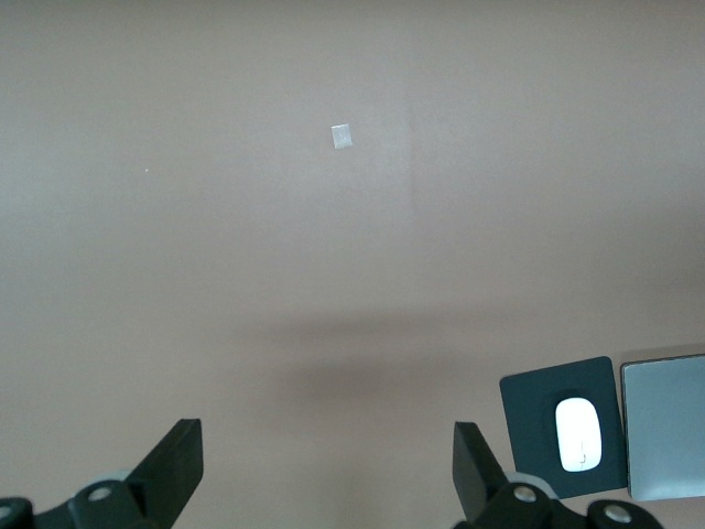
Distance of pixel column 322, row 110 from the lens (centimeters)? 57.8
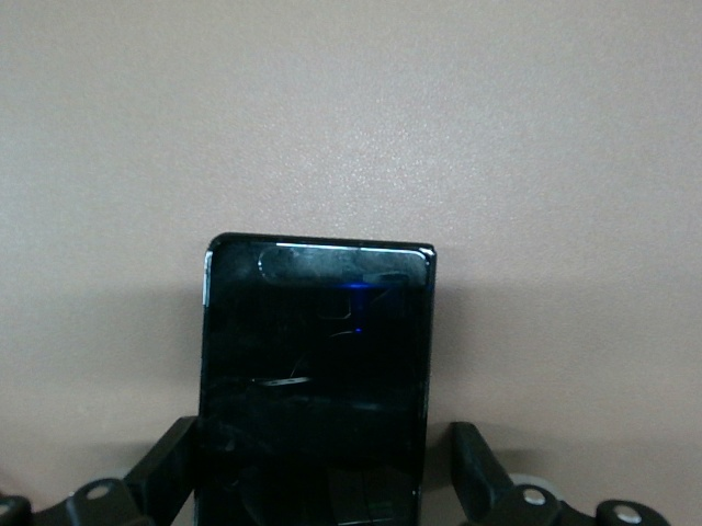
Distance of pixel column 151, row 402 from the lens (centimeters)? 14.3
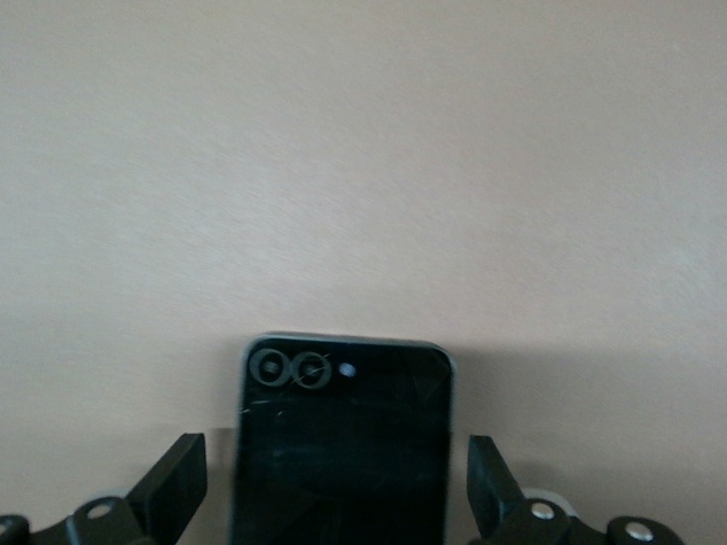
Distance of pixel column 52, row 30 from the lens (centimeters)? 16.7
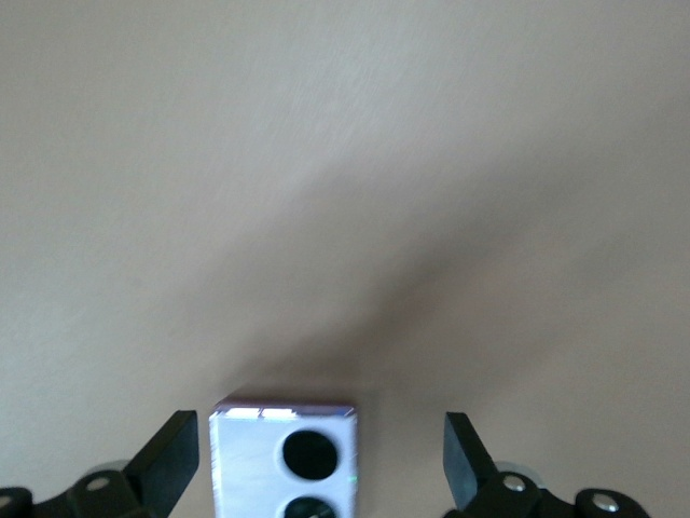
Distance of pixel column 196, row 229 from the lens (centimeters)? 20.9
